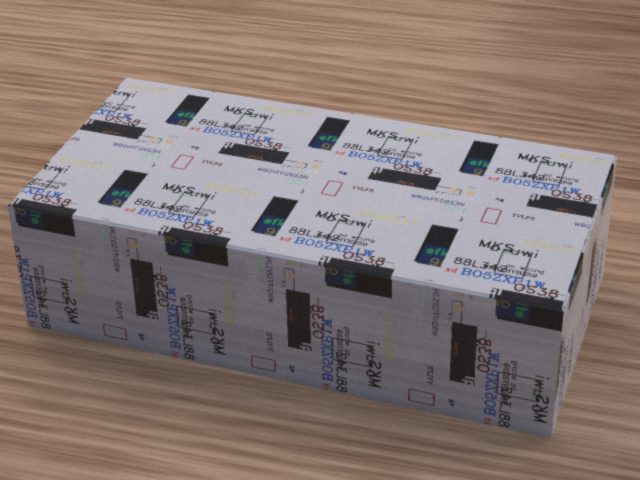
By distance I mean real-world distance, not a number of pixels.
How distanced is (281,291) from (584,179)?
104 millimetres

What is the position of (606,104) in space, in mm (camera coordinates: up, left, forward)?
(56, -118, 604)

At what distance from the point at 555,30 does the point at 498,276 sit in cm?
26.1

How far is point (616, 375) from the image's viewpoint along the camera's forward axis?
465 millimetres

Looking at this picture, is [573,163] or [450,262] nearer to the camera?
[450,262]

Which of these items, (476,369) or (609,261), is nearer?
(476,369)

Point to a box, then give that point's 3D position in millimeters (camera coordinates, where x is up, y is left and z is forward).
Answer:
[322,249], at (-3, -1, 438)

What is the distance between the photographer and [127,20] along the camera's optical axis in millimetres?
674

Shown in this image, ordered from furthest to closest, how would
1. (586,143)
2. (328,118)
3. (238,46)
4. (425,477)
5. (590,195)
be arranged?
1. (238,46)
2. (586,143)
3. (328,118)
4. (590,195)
5. (425,477)

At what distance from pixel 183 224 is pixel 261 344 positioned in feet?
0.147

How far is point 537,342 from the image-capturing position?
42.2 centimetres

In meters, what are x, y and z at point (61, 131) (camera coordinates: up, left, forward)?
(0.044, 0.105, 0.594)

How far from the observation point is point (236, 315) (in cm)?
45.5

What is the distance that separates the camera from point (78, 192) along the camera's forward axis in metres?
0.466

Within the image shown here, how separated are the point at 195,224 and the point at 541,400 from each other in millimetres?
117

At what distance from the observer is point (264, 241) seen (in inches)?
17.41

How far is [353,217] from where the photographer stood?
452 mm

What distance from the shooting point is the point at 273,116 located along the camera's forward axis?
0.503 meters
